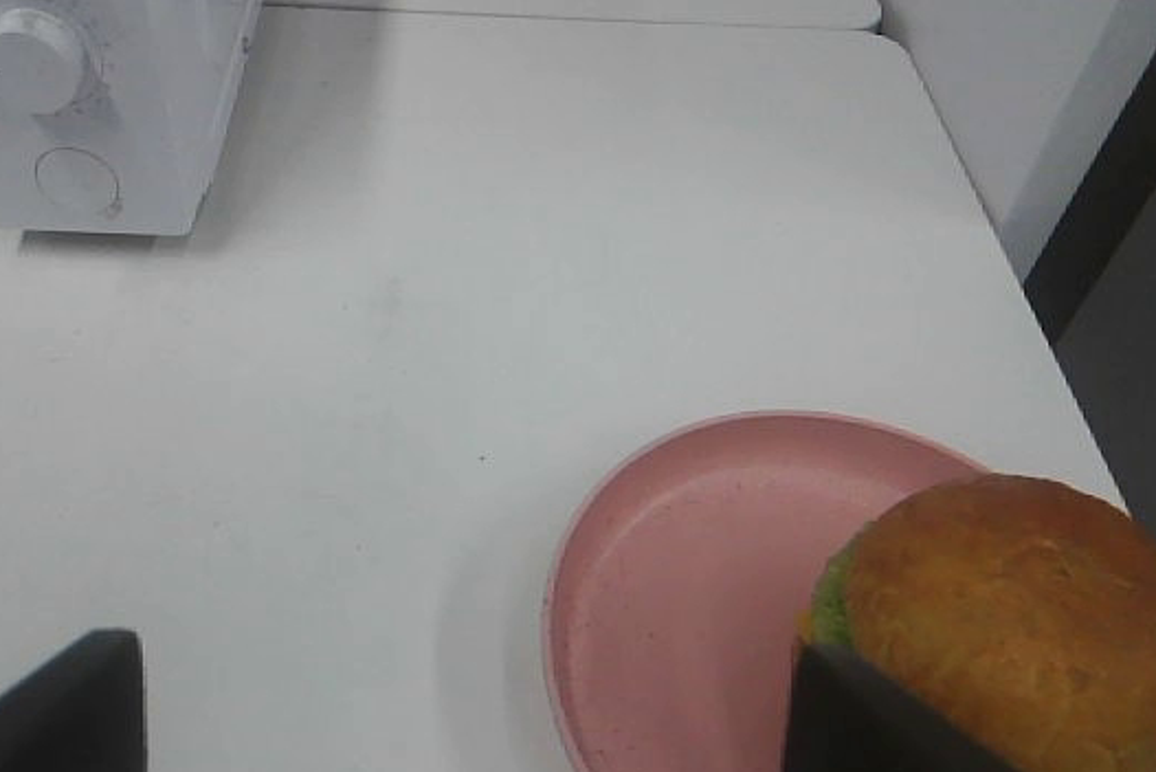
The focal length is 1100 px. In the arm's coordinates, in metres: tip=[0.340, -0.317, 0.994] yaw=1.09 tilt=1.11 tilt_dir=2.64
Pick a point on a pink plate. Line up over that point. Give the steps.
Pink plate: at (695, 623)
Going straight down, the gripper lands: below the image
Offset right in the image ≈ 0.095 m
Offset up in the image ≈ 0.159 m
Image right, in the arm's axes = (cos(yaw), sin(yaw)) = (cos(1.09), sin(1.09)) = (0.462, 0.887)
Image up, in the arm's axes = (-sin(yaw), cos(yaw)) = (-0.887, 0.462)
Move = offset right × image right + offset up × image up = 0.095 × (0.462, 0.887) + 0.159 × (-0.887, 0.462) = (-0.097, 0.158) m
Target = tip + move = (0.340, -0.317) + (-0.097, 0.158) = (0.243, -0.159) m
Length of the move = √((-0.097)² + 0.158²) = 0.185 m
Lined up before the move (within 0.02 m)? 0.185 ≥ 0.02, so no
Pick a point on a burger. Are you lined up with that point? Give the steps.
Burger: at (1016, 610)
Going straight down, the gripper lands: below the image
Offset right in the image ≈ 0.156 m
Offset up in the image ≈ 0.107 m
Image right, in the arm's axes = (cos(yaw), sin(yaw)) = (cos(1.09), sin(1.09)) = (0.462, 0.887)
Image up, in the arm's axes = (-sin(yaw), cos(yaw)) = (-0.887, 0.462)
Move = offset right × image right + offset up × image up = 0.156 × (0.462, 0.887) + 0.107 × (-0.887, 0.462) = (-0.023, 0.188) m
Target = tip + move = (0.340, -0.317) + (-0.023, 0.188) = (0.317, -0.129) m
Length of the move = √((-0.023)² + 0.188²) = 0.189 m
Lined up (within 0.02 m)? 0.189 ≥ 0.02, so no
